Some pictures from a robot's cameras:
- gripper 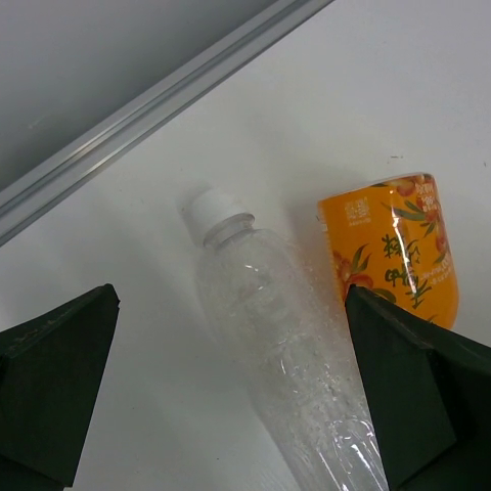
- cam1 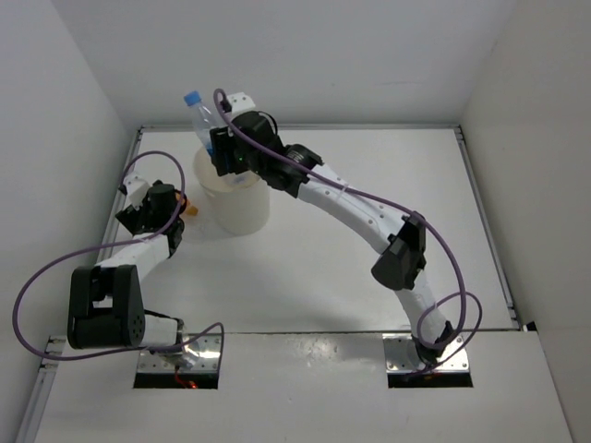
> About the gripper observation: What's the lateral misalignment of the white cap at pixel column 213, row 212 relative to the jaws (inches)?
Left 0.5 inches.
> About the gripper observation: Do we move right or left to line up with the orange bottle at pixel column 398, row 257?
Right.
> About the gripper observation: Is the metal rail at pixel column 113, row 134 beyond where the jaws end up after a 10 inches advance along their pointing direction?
Nope.
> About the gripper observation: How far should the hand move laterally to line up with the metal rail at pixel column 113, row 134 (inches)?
Left 3.6 inches.
